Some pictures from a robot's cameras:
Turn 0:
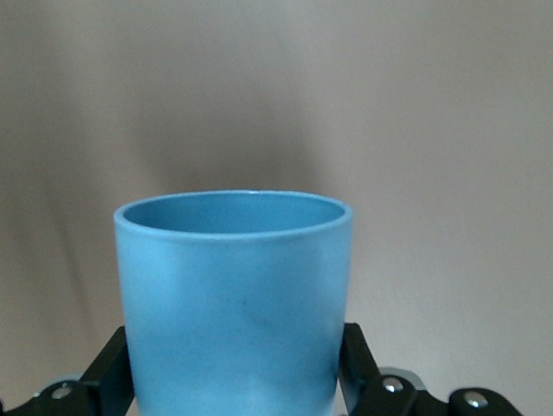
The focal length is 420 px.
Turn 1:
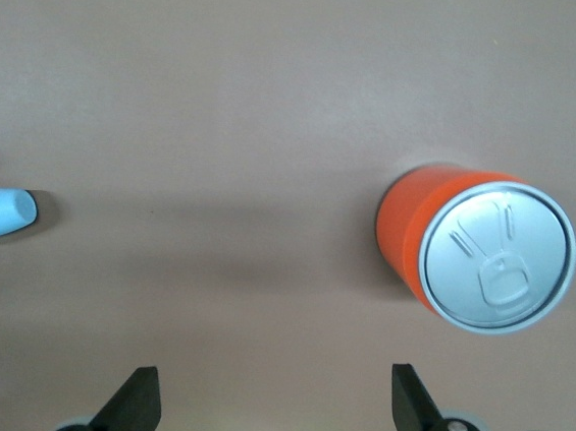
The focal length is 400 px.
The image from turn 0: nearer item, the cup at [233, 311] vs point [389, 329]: the cup at [233, 311]
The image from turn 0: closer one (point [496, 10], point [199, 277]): point [199, 277]
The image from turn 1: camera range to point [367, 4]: 55.4 centimetres
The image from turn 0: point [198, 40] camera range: 31.4 centimetres
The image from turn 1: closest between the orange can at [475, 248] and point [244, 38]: the orange can at [475, 248]
